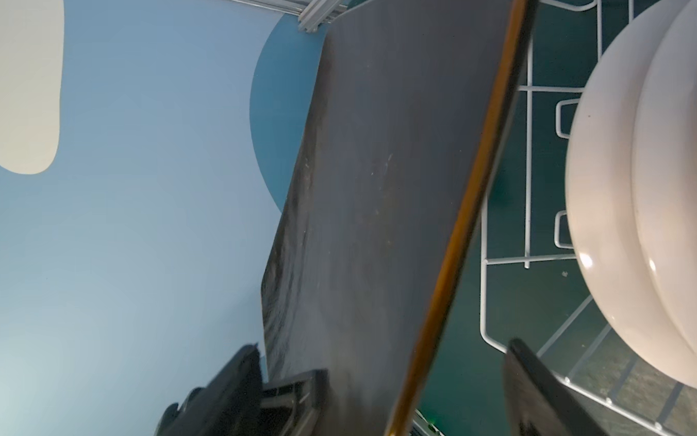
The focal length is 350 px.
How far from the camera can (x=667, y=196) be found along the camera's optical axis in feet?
0.412

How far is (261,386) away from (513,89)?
0.084 meters

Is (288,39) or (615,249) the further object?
(288,39)

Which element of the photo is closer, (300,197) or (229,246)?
(300,197)

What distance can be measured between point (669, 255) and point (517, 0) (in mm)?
125

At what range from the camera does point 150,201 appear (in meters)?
0.677

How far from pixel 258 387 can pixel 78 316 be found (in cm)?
72.5

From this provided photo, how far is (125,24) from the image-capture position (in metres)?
0.616

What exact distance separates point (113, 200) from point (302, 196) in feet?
1.822

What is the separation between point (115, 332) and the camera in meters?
0.682

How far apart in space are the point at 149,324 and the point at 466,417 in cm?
56.8

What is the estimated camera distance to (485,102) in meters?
0.072

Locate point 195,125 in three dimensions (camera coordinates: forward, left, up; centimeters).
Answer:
(69.0, 29.9, 17.6)

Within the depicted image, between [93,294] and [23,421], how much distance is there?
194mm

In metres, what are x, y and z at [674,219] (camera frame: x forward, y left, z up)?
(0.126, -0.126, -0.001)

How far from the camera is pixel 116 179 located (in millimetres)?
648

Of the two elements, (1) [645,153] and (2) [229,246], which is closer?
(1) [645,153]

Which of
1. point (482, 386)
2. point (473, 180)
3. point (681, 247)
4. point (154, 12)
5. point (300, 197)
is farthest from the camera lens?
point (154, 12)

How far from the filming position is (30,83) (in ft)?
1.895

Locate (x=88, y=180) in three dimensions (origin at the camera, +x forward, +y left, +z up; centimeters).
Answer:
(63.1, 44.6, 6.5)

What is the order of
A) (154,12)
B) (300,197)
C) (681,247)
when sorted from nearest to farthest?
(681,247) < (300,197) < (154,12)

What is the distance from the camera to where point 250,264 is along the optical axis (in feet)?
2.537

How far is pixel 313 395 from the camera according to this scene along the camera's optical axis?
0.464 ft
